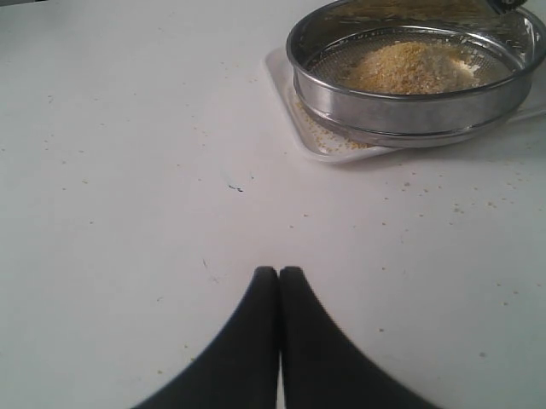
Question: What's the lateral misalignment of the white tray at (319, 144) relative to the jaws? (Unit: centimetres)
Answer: Roughly 4 cm to the right.

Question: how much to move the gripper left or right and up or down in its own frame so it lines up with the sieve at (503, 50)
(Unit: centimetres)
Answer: It's 21 cm to the right and 5 cm up in the gripper's frame.

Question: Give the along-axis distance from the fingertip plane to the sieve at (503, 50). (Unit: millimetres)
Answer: Something like 306 mm.

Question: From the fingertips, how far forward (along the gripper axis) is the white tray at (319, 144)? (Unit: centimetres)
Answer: Estimated 24 cm.

